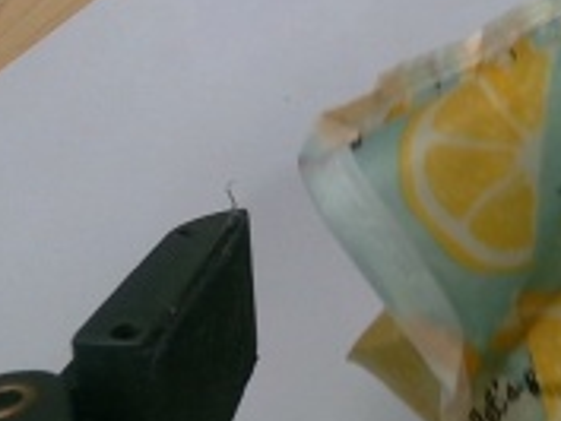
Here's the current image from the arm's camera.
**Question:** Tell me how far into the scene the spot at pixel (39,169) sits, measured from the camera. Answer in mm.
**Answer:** Around 283 mm.

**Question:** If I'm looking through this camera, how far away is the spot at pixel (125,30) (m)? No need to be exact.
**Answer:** Around 0.31 m.

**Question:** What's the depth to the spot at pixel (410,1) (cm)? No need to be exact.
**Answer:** Around 27 cm.

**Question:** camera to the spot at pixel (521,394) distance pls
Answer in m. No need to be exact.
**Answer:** Around 0.10 m.

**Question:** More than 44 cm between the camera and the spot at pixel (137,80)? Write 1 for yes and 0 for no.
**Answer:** 0

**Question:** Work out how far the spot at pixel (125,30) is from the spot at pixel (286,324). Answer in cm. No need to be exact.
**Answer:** Around 16 cm.

